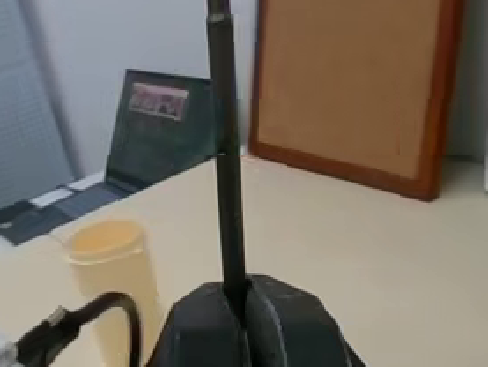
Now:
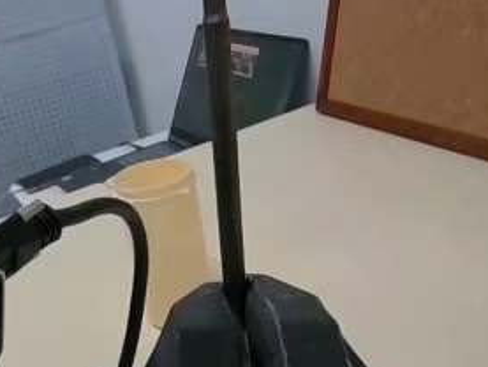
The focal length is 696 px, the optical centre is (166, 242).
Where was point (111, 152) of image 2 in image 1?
[48, 196]
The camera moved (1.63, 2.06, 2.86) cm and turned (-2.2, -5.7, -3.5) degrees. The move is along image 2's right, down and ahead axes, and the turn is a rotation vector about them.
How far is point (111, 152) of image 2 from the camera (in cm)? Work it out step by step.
In image 1: (48, 196)
Lens distortion: small
Corrected for the turn = (48, 196) rotated by (2.2, 5.7, 3.5) degrees = (122, 165)
Parallax in y = 165 - 152 = 13 px
Pixels from centre = 165 - 242 = -77 px
Depth = (focal length × move down - pixels from centre × move ahead) / parallax = (696 × 2.06 - (-77) × 2.86) / 13 = (1433.76 - (-220.22)) / 13 = 1653.98 / 13 = 127.2 cm
